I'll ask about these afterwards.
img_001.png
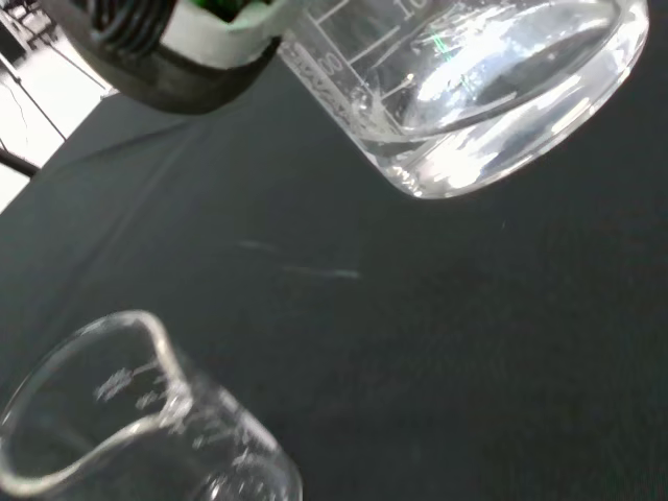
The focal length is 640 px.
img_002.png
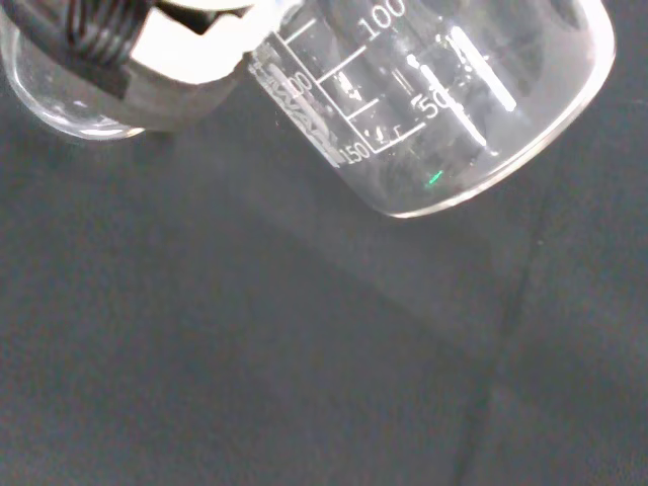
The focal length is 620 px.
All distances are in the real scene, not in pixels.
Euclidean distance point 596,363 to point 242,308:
20.8 cm
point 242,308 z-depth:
26.4 cm
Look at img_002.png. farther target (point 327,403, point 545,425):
Point 545,425
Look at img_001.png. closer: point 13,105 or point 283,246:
Point 283,246
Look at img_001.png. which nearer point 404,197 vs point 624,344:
Point 624,344
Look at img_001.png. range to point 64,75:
344.4 cm
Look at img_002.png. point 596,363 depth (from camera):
34.7 cm
